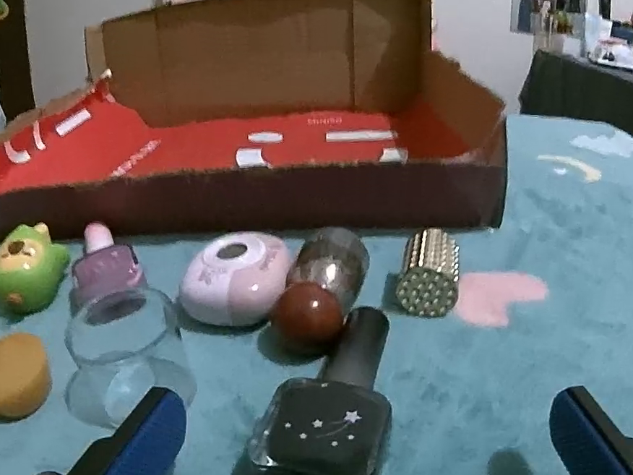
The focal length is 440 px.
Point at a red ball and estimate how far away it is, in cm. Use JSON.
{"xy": [308, 316], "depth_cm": 15.2}
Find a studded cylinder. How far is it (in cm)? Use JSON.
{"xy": [427, 272], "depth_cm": 17.1}
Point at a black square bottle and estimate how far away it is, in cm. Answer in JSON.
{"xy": [326, 424], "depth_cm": 11.0}
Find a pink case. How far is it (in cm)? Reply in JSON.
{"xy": [235, 280], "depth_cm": 16.4}
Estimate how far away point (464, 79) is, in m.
0.269
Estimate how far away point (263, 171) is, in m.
0.206
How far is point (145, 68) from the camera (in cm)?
40.4
